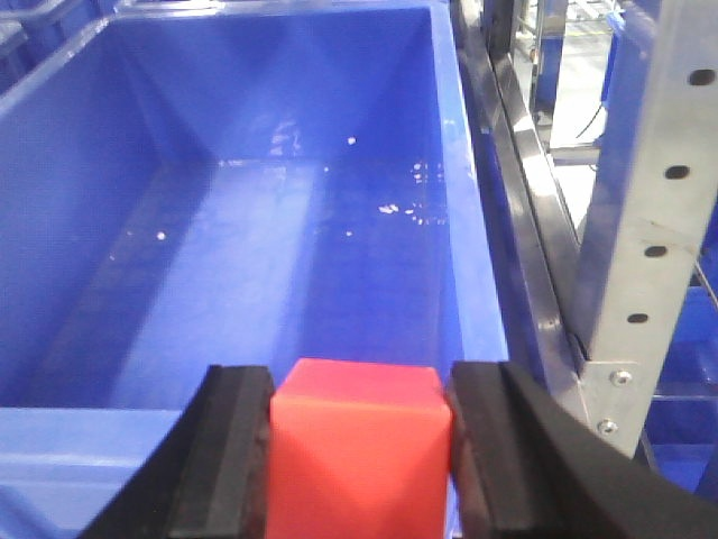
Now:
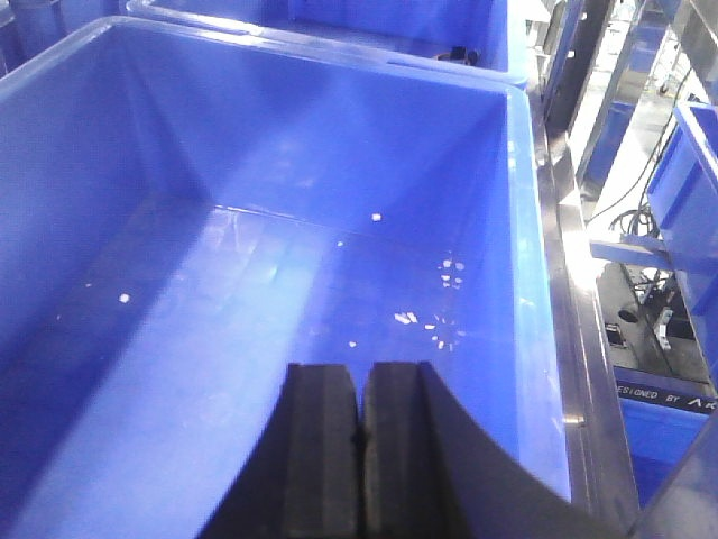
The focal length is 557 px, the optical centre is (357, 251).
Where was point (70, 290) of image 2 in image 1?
[116, 238]
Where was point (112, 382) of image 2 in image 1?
[166, 290]
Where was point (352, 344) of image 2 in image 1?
[349, 233]
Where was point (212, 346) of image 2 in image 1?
[238, 254]
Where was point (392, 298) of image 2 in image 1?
[375, 197]
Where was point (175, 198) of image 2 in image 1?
[184, 162]
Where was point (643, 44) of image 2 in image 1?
out of view
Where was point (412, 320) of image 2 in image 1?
[394, 209]
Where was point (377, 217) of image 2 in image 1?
[352, 140]
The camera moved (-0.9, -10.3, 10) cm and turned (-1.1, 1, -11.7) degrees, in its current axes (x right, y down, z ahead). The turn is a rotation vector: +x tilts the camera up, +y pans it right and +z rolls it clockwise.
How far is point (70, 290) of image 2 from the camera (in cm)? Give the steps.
Match in image 1: (116, 238)
Lens distortion: small
Corrected for the turn = (116, 238) rotated by (1.1, -1, 11.7) degrees = (113, 177)
Shift in y = 177 - 290 = -113 px
Pixels from centre = 177 - 251 = -74 px
Depth = (focal length * move down - pixels from centre * move ahead) / shift = (557 * (-10.3) - (-74) * 10) / (-113) = (-5737.1 - (-740)) / (-113) = -4997.1 / (-113) = 44.2 cm
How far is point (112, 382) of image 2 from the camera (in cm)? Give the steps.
Match in image 1: (166, 290)
Lens distortion: small
Corrected for the turn = (166, 290) rotated by (1.1, -1, 11.7) degrees = (152, 239)
Shift in y = 239 - 382 = -143 px
Pixels from centre = 239 - 251 = -12 px
Depth = (focal length * move down - pixels from centre * move ahead) / shift = (557 * (-10.3) - (-12) * 10) / (-143) = (-5737.1 - (-120)) / (-143) = -5617.1 / (-143) = 39.3 cm
